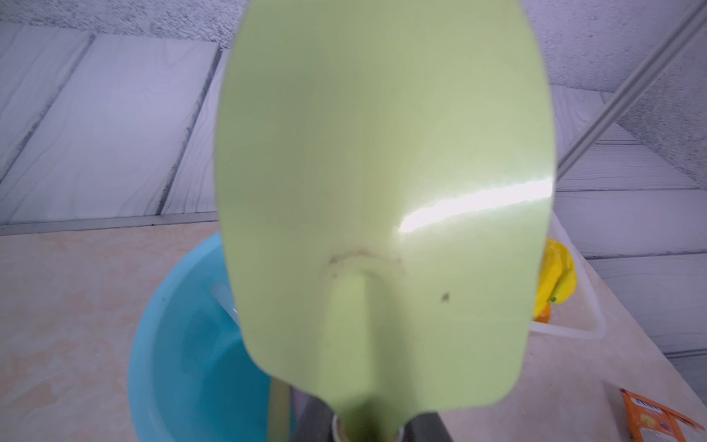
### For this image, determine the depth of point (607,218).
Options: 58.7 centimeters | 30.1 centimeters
58.7 centimeters

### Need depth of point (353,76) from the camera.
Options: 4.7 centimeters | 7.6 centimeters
4.7 centimeters

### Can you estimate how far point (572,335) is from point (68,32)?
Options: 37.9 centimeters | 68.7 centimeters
68.7 centimeters

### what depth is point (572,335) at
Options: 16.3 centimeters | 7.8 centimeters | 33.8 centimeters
33.8 centimeters

